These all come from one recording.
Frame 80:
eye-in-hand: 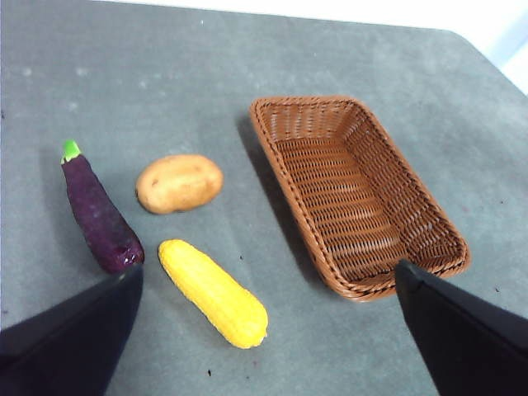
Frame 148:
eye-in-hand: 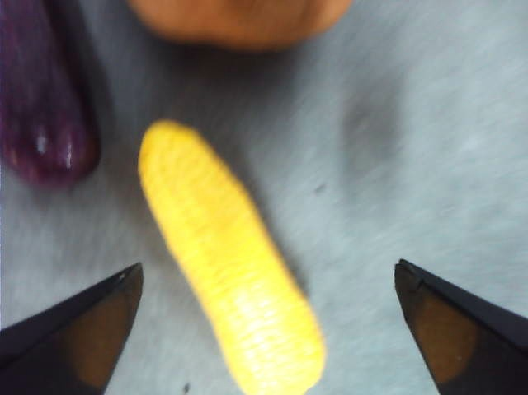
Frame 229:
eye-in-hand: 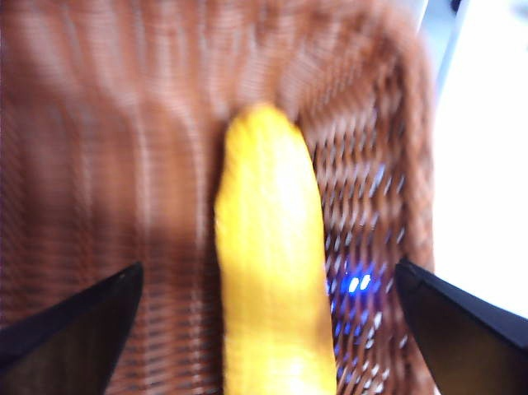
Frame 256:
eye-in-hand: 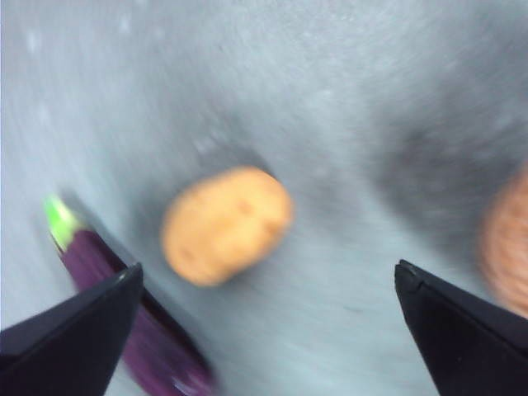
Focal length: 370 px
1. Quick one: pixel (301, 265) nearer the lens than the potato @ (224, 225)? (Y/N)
N
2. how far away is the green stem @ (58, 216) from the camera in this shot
27.1 cm
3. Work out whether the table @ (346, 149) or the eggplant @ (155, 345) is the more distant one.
the table
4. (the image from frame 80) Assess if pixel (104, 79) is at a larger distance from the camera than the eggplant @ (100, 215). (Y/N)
Y
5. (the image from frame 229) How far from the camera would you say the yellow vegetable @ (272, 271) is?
19.0 cm
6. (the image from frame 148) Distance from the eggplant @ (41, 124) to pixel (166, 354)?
11.9 cm
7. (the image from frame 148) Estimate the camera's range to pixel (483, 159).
21.8 cm
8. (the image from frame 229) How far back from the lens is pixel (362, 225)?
19.6 cm
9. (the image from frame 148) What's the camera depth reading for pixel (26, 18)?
13.1 cm
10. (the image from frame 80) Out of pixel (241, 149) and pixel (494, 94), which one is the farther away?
pixel (494, 94)
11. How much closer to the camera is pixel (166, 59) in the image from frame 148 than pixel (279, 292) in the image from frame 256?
10.4 cm
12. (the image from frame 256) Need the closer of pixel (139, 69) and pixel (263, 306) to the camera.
pixel (263, 306)
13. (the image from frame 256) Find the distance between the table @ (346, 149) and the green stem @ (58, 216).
22.4 cm
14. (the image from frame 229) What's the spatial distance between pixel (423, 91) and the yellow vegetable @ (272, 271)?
11.2 cm
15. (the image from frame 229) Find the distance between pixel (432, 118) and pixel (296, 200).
7.5 cm
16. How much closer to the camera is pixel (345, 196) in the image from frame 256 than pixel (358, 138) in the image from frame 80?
26.5 cm
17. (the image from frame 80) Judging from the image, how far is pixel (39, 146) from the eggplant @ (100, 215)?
14.2 cm
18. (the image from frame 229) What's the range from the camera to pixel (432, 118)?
17.3 cm
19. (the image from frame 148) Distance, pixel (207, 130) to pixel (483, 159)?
15.9 cm
